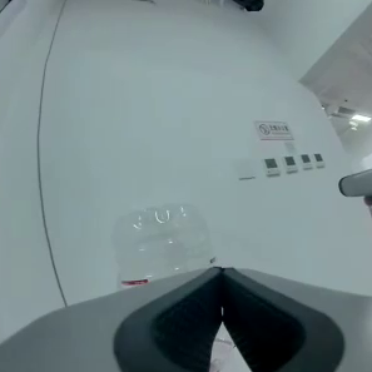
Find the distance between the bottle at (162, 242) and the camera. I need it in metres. 0.410 metres from the camera.
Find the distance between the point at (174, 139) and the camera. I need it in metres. 0.735 metres from the camera.
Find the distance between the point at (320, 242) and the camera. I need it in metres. 0.793 metres from the camera.
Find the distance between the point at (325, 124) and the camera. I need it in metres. 1.062 metres from the camera.
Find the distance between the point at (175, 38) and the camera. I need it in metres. 0.898 metres from the camera.
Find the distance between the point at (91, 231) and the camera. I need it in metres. 0.580 metres from the camera.
